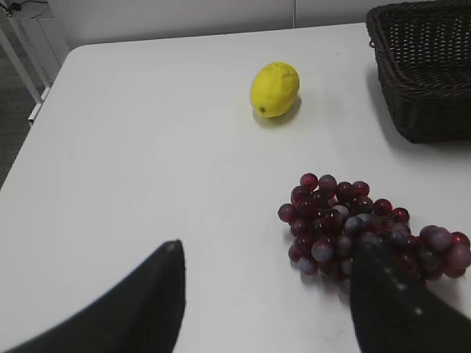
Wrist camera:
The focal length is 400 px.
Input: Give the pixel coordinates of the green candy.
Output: can't see any green candy
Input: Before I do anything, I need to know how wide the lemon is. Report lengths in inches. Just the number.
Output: 2.3
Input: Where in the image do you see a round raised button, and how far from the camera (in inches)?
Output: no round raised button in view
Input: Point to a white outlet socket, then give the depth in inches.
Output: no white outlet socket visible
